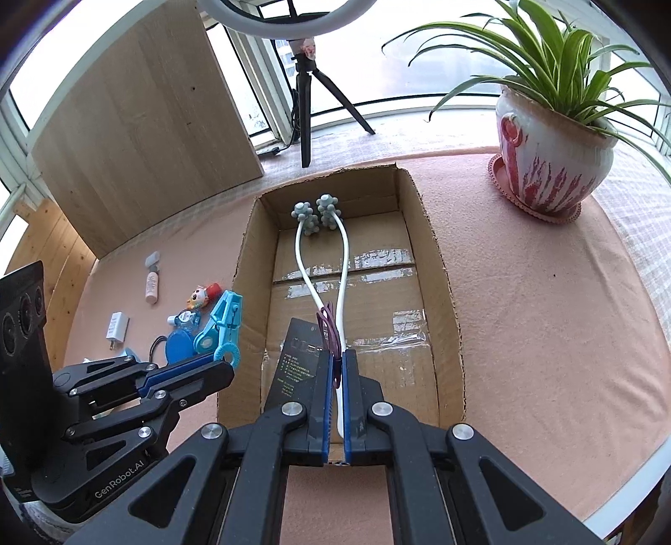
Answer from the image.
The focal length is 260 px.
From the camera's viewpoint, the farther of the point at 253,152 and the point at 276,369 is the point at 253,152.
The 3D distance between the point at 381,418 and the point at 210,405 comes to 229 mm.
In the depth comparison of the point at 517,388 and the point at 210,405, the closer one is the point at 517,388.
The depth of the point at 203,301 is 283 mm.
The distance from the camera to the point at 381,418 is 75 mm.
